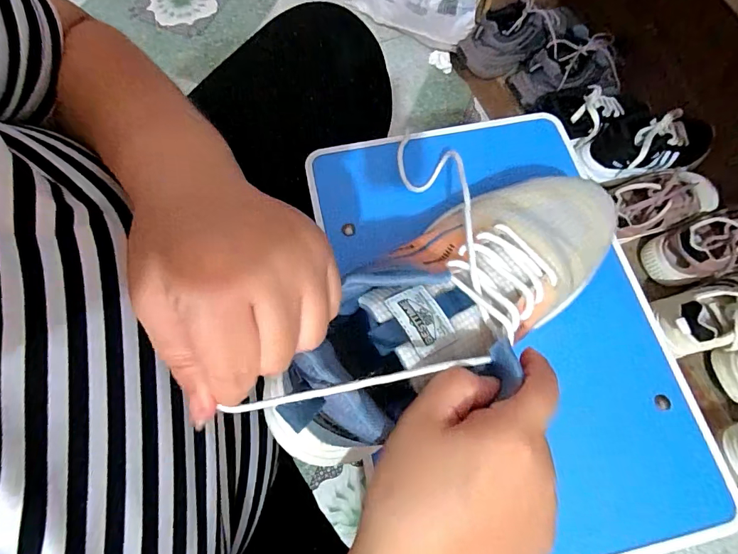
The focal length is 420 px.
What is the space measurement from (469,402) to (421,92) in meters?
0.905

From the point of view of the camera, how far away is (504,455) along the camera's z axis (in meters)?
0.179

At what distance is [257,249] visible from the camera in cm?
15.4

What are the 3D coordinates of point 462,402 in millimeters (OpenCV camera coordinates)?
(43, 58, 200)

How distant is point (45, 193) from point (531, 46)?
2.774 ft

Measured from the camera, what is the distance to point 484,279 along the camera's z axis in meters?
0.257

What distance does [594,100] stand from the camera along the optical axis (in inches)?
28.01

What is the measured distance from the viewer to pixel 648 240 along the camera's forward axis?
2.355ft

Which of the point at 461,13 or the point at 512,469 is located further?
the point at 461,13

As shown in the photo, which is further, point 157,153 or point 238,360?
point 157,153

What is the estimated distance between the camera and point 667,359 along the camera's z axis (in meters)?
0.316

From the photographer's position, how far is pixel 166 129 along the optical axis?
0.680 feet

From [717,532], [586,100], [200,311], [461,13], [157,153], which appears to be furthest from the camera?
[461,13]

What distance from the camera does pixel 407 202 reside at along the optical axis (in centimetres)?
35.9

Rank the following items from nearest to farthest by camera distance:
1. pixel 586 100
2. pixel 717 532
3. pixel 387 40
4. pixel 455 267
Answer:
pixel 455 267, pixel 717 532, pixel 586 100, pixel 387 40

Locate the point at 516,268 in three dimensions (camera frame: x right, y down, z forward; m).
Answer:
(0.091, -0.005, 0.267)

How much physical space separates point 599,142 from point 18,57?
78.2 cm

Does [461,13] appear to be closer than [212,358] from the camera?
No

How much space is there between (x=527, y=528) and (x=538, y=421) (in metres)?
0.042

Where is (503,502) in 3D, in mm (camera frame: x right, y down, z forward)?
(54, 91, 176)

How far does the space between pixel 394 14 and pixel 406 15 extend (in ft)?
0.114

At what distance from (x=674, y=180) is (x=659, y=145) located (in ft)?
0.200

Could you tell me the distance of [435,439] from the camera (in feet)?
0.614
